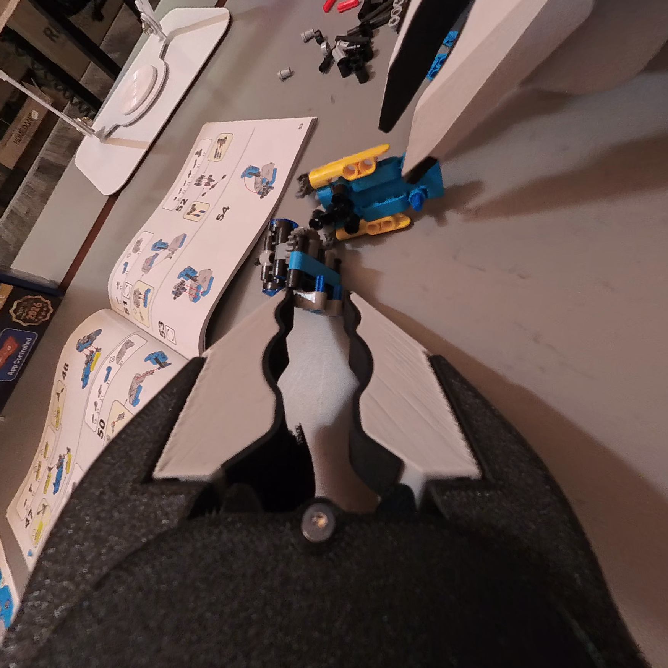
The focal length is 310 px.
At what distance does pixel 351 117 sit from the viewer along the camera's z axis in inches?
7.55

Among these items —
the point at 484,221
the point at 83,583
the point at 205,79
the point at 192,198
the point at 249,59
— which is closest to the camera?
the point at 83,583

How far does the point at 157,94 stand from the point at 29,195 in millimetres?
3250

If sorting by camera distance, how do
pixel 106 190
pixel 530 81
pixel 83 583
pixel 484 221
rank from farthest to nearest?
pixel 106 190
pixel 484 221
pixel 530 81
pixel 83 583

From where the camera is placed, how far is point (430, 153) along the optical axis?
11.0 centimetres

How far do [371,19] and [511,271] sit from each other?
202 mm

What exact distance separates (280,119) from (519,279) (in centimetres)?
20.0

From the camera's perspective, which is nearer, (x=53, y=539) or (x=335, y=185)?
(x=53, y=539)

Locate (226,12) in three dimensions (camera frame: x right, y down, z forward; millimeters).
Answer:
(-108, -322, 292)

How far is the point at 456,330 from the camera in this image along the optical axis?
0.136m

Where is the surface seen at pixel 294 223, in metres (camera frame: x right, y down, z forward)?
(-0.021, -0.057, 0.156)

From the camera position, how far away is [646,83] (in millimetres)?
126

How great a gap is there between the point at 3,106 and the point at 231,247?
4119mm

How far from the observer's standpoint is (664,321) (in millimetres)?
108

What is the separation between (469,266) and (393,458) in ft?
0.340

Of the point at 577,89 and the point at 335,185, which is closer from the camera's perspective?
the point at 577,89

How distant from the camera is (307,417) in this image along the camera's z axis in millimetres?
156

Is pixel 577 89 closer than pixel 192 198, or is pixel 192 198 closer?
pixel 577 89

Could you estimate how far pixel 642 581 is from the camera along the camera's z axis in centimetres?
9.7

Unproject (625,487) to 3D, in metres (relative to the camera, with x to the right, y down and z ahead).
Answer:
(0.092, 0.048, 0.103)

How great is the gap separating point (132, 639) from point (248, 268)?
182 mm

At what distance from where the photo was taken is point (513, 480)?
64 mm

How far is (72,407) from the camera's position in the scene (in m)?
0.219
